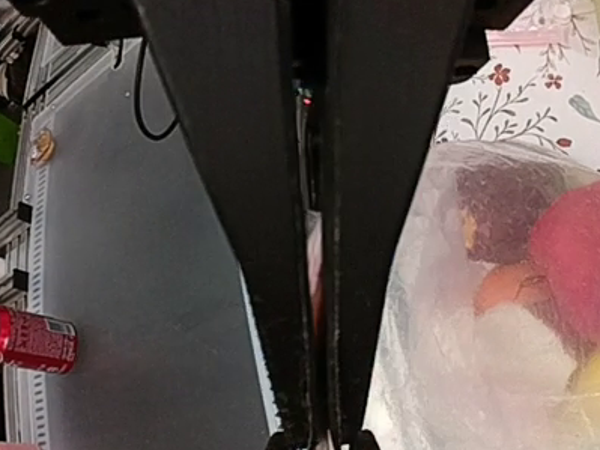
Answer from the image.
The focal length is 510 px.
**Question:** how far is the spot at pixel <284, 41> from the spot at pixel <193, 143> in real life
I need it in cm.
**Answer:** Roughly 1.7 cm in a straight line.

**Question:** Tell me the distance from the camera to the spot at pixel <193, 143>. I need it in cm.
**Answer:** The camera is 6.4 cm from the spot at pixel <193, 143>.

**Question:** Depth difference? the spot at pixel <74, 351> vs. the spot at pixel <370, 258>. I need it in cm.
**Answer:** Something like 47.6 cm.

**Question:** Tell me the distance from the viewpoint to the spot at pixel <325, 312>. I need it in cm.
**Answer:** It's about 7.8 cm away.

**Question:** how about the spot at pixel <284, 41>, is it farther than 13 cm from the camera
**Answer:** no

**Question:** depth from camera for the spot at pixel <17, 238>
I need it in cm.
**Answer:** 72.3 cm from the camera.

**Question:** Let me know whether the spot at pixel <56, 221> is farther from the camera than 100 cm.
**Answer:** no

